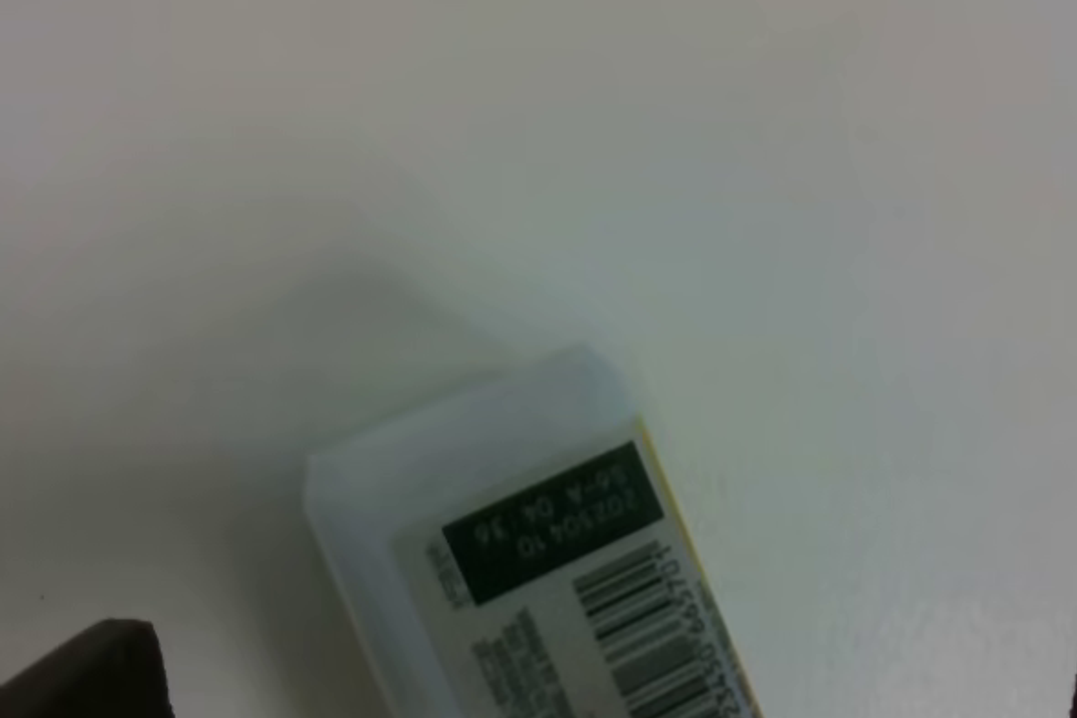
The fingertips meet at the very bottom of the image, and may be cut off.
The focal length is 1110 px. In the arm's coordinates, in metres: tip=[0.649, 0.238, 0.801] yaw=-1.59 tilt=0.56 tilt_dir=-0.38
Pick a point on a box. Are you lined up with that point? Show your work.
Box: pixel (564, 680)
Going straight down, the gripper lands at: (609, 679)
Gap right in the image ≈ -0.005 m
Gap up in the image ≈ 0.000 m
Image right, in the arm's axes = (cos(yaw), sin(yaw)) = (cos(-1.59), sin(-1.59)) = (-0.019, -1.000)
Image up, in the arm's axes = (-sin(yaw), cos(yaw)) = (1.000, -0.019)
Move = gap right × image right + gap up × image up = -0.005 × (-0.019, -1.000) + 0.000 × (1.000, -0.019) = (0.000, 0.005) m
Target = tip + move = (0.649, 0.238) + (0.000, 0.005) = (0.649, 0.243) m
Distance to move = √(0.000² + 0.005²) = 0.005 m
Lined up (within 0.02 m)? 0.005 < 0.02, so yes
